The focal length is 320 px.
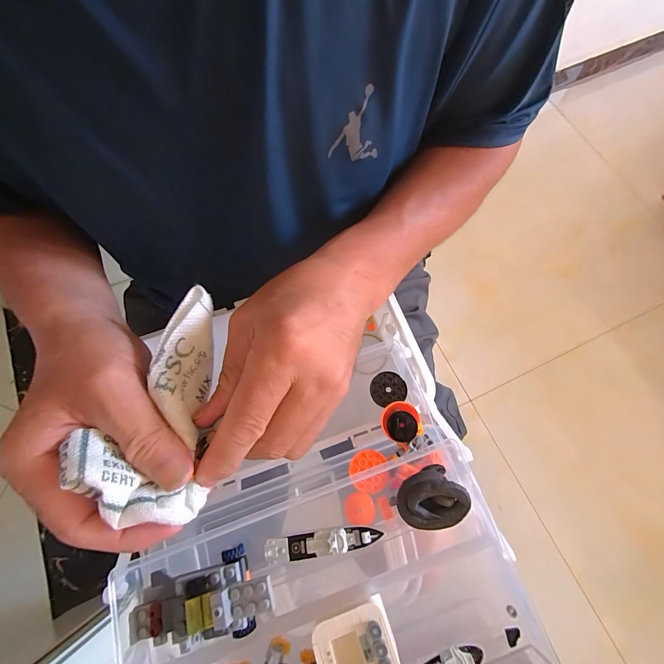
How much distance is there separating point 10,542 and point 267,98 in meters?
1.013

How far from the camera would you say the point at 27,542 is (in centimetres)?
68.6

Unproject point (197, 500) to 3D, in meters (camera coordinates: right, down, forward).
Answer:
(-0.076, 0.095, 0.178)

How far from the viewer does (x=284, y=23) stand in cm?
14.1

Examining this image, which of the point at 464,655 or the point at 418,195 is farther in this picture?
the point at 418,195

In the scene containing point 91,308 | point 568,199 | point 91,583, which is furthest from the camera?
point 568,199

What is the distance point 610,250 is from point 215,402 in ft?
4.124

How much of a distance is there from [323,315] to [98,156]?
15.7cm

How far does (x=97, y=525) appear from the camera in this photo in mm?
159

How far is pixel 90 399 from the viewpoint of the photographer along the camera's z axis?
0.541ft

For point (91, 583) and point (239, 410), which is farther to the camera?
point (91, 583)

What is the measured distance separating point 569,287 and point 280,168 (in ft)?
3.596

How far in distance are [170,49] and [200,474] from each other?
20.8 cm

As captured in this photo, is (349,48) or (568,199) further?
(568,199)

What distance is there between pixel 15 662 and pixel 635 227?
1.834 meters

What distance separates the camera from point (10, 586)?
2.118 feet

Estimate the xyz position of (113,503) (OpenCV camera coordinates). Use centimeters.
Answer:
(-10.6, 8.3, 15.3)

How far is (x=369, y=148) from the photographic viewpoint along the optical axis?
0.211 meters

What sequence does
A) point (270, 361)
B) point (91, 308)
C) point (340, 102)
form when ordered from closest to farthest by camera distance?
1. point (270, 361)
2. point (340, 102)
3. point (91, 308)

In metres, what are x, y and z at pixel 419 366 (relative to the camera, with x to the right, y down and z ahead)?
(0.078, 0.031, 0.281)

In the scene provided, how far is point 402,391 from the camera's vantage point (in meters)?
0.270

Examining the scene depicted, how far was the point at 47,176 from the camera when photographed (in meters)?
0.192

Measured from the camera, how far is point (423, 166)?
0.835 ft
